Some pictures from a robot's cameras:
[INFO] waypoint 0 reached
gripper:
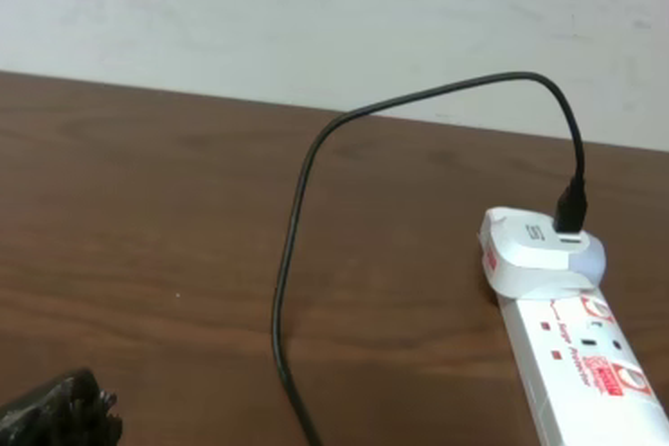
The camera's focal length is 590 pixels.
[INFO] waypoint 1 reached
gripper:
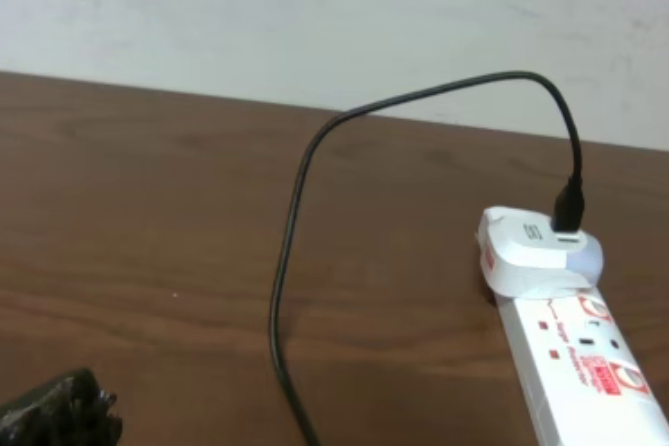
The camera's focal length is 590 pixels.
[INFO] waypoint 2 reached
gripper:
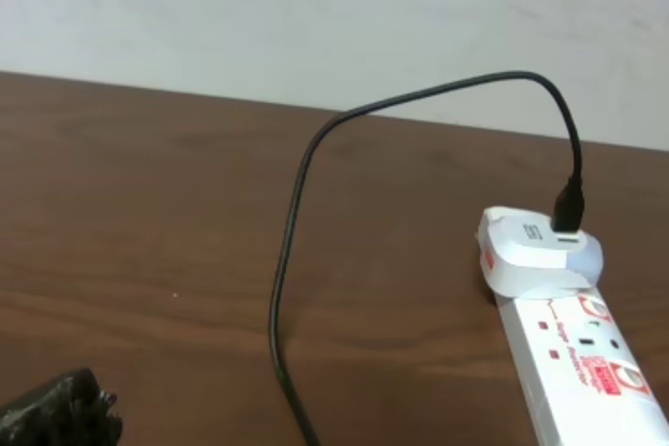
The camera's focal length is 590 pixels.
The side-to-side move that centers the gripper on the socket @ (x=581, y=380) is 9.7 cm to the right.
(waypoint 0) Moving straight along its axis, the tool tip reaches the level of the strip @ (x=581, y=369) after 16.5 cm.
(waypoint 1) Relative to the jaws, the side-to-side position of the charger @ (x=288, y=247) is 6.3 cm to the left.
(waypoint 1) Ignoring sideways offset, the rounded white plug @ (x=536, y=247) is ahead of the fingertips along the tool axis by 23.1 cm.
